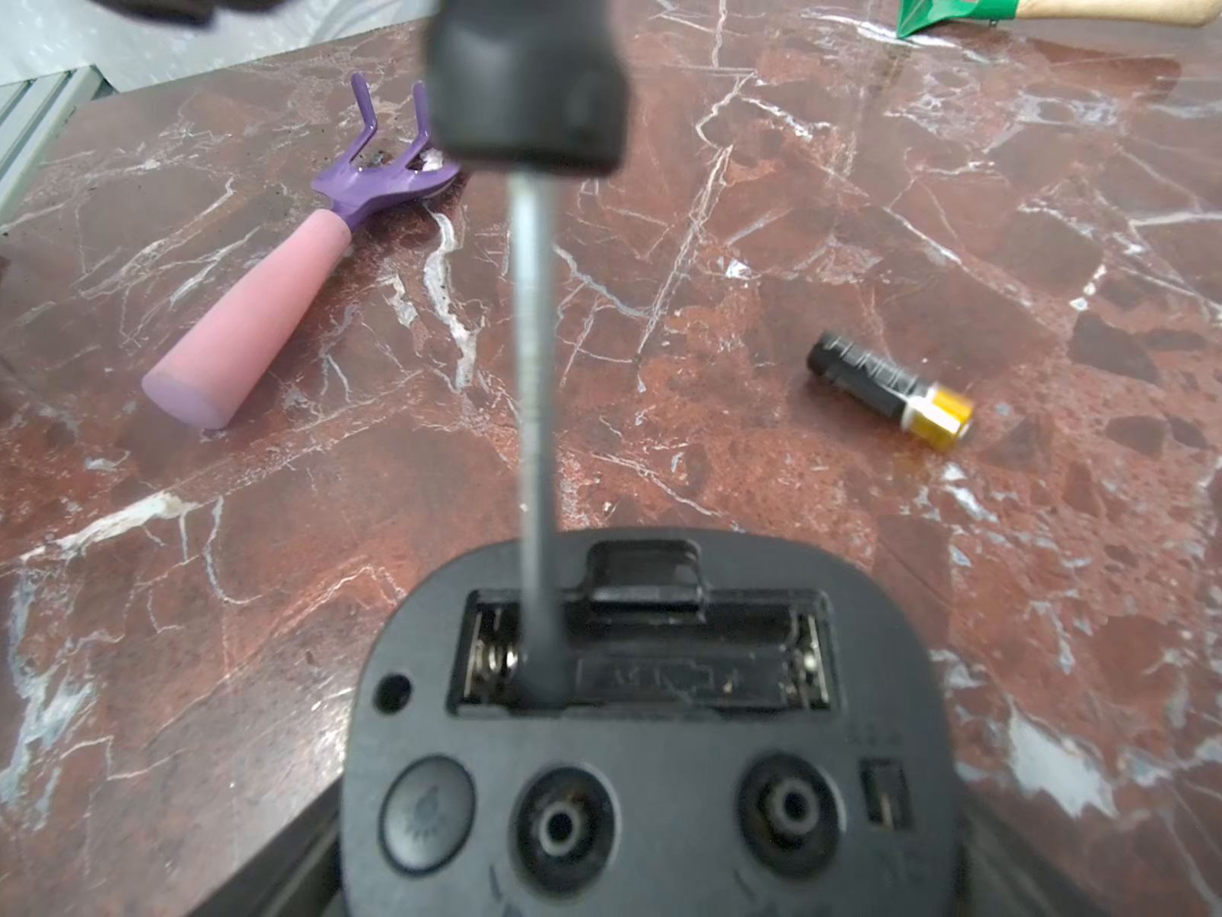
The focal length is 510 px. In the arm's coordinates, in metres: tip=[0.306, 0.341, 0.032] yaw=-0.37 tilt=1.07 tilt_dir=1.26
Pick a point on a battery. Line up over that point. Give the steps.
Battery: at (916, 403)
Where the gripper would land: (656, 773)
Error right in the image ≈ 0.078 m
Error up in the image ≈ 0.089 m
Image right, in the arm's axes = (cos(yaw), sin(yaw)) = (cos(-0.37), sin(-0.37)) = (0.932, -0.362)
Image up, in the arm's axes = (-sin(yaw), cos(yaw)) = (0.362, 0.932)
Move = error right × image right + error up × image up = 0.078 × (0.932, -0.362) + 0.089 × (0.362, 0.932) = (0.105, 0.055) m
Target = tip + move = (0.306, 0.341) + (0.105, 0.055) = (0.411, 0.396) m
Distance to move = √(0.105² + 0.055²) = 0.119 m
Already lined up (within 0.02 m)? 0.119 ≥ 0.02, so no
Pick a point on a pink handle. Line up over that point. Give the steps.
Pink handle: at (198, 383)
Where the gripper would land: (656, 773)
Error right in the image ≈ -0.154 m
Error up in the image ≈ 0.106 m
Image right, in the arm's axes = (cos(yaw), sin(yaw)) = (cos(-0.37), sin(-0.37)) = (0.932, -0.362)
Image up, in the arm's axes = (-sin(yaw), cos(yaw)) = (0.362, 0.932)
Move = error right × image right + error up × image up = -0.154 × (0.932, -0.362) + 0.106 × (0.362, 0.932) = (-0.105, 0.155) m
Target = tip + move = (0.306, 0.341) + (-0.105, 0.155) = (0.201, 0.496) m
Distance to move = √((-0.105)² + 0.155²) = 0.187 m
Already lined up (within 0.02 m)? 0.187 ≥ 0.02, so no
